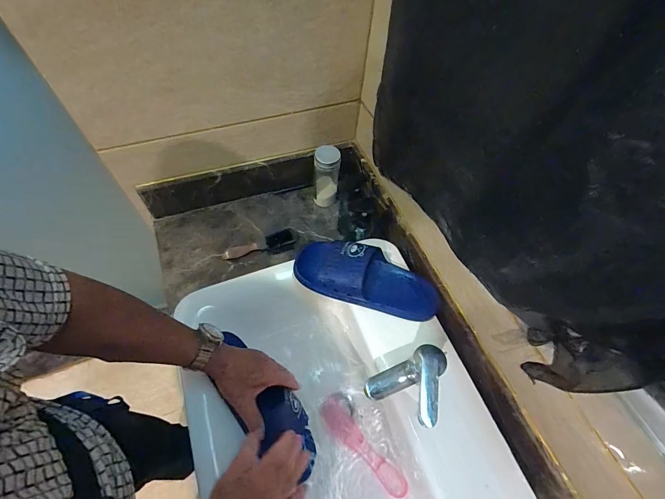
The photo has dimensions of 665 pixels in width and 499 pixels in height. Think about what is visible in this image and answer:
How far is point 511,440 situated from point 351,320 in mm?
333

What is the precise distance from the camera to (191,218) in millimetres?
793

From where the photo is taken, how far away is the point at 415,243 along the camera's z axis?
0.690 m

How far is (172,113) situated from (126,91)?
7.5 cm

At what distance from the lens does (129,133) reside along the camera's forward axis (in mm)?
620

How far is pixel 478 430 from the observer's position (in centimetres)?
55.2

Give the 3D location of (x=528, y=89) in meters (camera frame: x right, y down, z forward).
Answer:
(0.201, -0.165, 0.347)

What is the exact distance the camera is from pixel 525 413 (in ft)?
1.747

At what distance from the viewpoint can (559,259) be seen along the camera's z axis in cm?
31.8

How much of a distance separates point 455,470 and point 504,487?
0.231 feet

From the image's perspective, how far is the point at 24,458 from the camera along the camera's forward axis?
0.797 feet

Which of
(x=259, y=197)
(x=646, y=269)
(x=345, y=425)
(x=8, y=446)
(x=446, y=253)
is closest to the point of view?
(x=8, y=446)

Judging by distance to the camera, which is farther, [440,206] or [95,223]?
[95,223]

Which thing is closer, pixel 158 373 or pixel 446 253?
pixel 446 253

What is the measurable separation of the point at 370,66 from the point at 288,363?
1.976 ft

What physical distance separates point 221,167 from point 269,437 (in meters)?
0.541

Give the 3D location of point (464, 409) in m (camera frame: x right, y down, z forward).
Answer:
(0.223, 0.271, 0.572)

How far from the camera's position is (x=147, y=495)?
3.624ft

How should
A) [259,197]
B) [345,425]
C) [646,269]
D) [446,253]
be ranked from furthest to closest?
[259,197], [446,253], [345,425], [646,269]

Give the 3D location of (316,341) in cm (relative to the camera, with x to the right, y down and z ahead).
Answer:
(-3.1, 17.5, 64.3)

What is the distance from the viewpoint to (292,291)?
65.2 centimetres

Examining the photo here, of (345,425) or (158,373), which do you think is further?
(158,373)

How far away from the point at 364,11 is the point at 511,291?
1.700 ft
